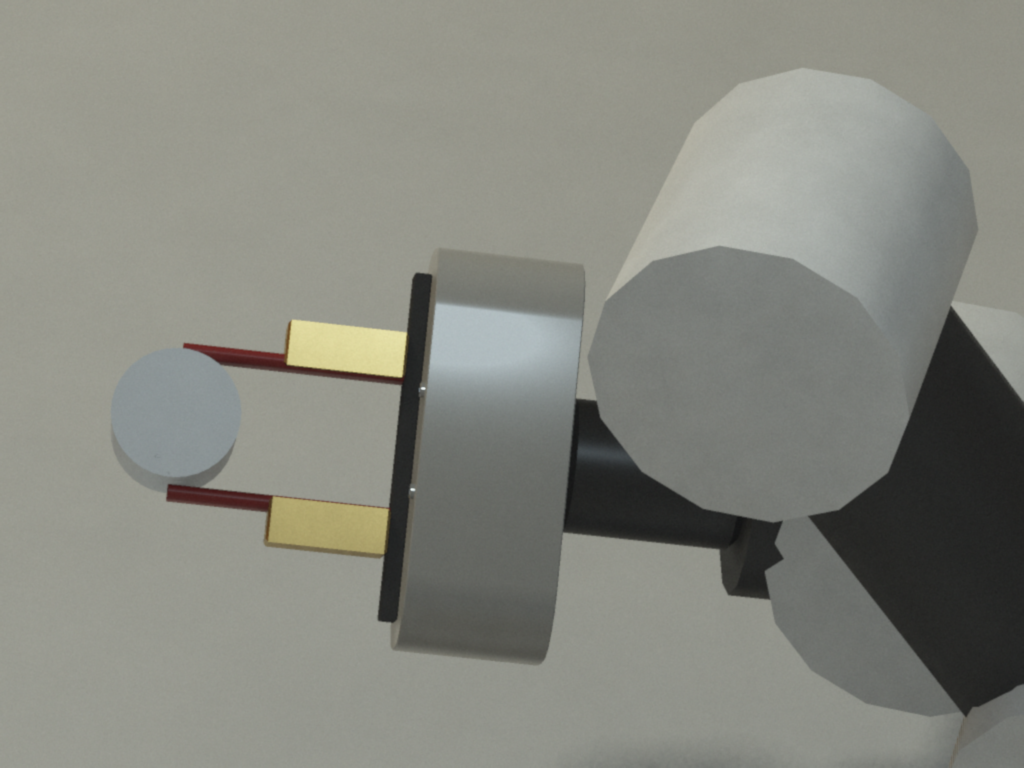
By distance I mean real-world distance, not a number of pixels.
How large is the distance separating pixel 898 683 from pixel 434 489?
0.171 meters

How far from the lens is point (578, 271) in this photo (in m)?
1.276

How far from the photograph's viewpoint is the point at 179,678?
139.4 cm

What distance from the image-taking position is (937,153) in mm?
1180

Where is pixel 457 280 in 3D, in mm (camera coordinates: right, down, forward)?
(-18, -34, 1264)

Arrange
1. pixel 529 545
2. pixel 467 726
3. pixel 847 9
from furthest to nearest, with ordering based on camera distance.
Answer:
pixel 847 9, pixel 467 726, pixel 529 545

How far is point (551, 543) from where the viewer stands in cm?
125.3

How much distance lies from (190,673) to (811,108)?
363mm

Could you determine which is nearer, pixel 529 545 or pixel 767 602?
pixel 529 545

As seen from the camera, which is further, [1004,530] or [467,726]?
[467,726]

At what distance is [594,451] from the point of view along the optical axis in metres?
1.266

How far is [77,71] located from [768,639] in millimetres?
504

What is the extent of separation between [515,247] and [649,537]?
1.211 feet

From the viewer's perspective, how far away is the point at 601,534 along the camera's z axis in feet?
4.205

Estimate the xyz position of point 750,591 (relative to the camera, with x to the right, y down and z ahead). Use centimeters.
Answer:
(8.0, 7.0, 128.2)

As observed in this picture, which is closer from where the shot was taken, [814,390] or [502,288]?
[814,390]

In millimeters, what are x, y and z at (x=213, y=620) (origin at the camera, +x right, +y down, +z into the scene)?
(-112, 88, 1421)

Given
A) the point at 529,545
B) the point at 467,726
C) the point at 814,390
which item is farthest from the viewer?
the point at 467,726

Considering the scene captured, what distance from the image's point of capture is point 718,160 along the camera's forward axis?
3.796ft

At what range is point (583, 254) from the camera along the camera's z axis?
1.627 meters

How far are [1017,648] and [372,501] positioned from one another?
37.1 cm

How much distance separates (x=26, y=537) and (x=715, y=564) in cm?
26.5

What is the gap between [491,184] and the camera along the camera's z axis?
5.485 ft
